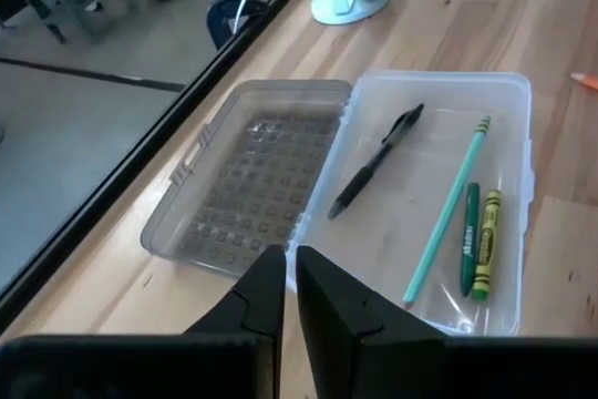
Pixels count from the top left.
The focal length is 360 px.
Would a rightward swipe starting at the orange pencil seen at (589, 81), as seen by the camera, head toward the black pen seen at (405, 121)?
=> No.
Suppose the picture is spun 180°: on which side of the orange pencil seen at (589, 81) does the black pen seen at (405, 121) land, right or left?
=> Right.
